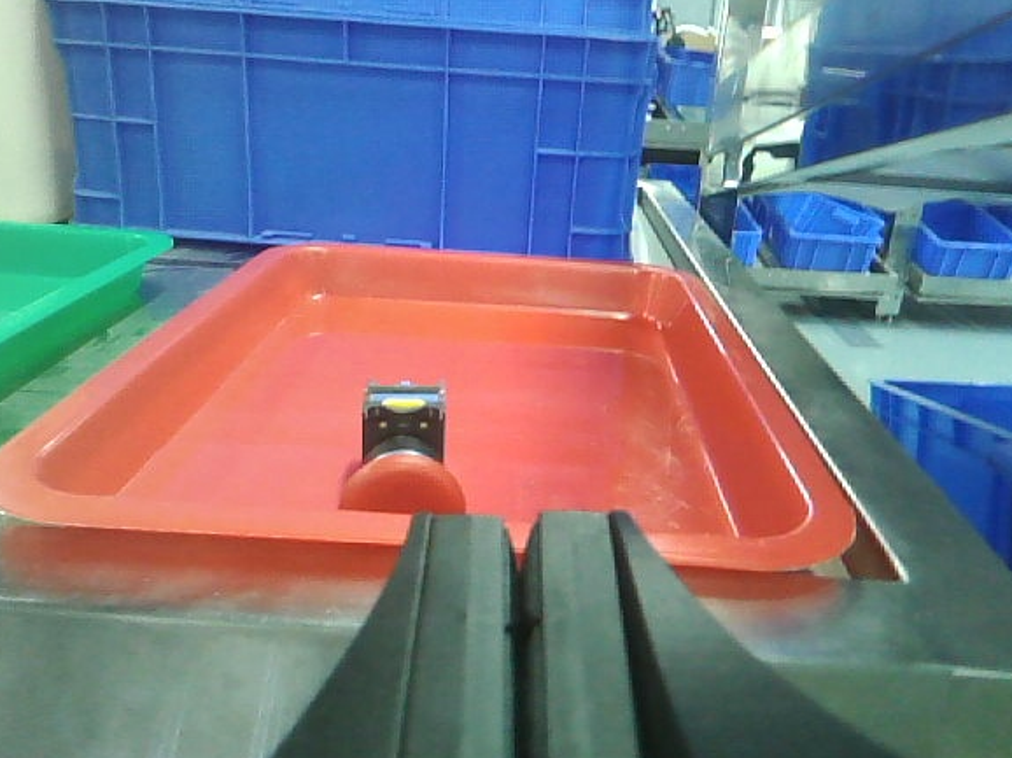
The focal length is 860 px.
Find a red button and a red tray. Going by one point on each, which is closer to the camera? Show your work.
Red button: at (407, 461), depth ≈ 26.8 cm
Red tray: at (538, 394), depth ≈ 41.8 cm
Comparison: 26.8 < 41.8
Closer to the camera: red button
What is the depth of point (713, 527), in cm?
31.3
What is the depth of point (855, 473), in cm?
29.2
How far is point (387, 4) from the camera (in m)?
0.58
